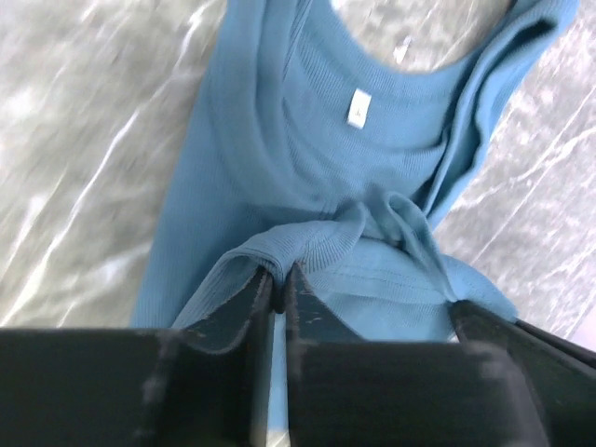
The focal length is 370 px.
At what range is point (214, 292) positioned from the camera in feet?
0.517

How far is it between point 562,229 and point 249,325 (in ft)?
1.433

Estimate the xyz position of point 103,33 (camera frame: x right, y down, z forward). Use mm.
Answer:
(-71, -71, 132)

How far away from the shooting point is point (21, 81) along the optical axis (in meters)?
0.127

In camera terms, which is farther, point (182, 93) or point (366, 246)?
point (366, 246)

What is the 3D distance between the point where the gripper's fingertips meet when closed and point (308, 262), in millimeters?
13

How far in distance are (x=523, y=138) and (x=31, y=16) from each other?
31.8cm

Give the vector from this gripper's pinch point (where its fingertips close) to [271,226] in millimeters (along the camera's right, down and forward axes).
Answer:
(-8, -17, 45)

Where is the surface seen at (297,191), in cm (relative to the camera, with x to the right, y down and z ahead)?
(0.0, -1.8, 19.3)

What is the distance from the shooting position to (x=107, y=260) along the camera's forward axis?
0.169m

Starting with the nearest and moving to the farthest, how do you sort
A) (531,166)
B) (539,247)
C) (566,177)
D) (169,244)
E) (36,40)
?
1. (36,40)
2. (169,244)
3. (531,166)
4. (566,177)
5. (539,247)

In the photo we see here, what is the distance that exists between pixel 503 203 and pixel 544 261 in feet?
0.500

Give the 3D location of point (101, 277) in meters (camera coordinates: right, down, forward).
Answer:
(-0.092, 0.024, 0.171)

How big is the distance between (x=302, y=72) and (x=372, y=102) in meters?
0.047

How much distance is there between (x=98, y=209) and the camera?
0.517 ft

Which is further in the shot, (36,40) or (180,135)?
(180,135)

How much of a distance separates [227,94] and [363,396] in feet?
0.489

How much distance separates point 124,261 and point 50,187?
0.046m

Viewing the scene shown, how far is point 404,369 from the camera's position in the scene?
3.2 centimetres

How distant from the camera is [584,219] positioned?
41.4cm

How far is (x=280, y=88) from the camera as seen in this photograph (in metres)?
0.166

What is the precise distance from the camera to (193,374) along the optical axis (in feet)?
0.135

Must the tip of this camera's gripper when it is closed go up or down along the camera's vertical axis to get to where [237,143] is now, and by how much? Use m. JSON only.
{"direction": "up", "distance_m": 0.056}

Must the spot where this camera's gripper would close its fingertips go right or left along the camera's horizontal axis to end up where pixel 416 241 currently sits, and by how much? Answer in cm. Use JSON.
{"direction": "right", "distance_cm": 7.1}

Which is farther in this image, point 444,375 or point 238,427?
point 238,427

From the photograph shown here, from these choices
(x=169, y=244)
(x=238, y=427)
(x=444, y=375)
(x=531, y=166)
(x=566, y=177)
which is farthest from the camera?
(x=566, y=177)

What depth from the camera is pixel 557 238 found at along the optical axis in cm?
40.2
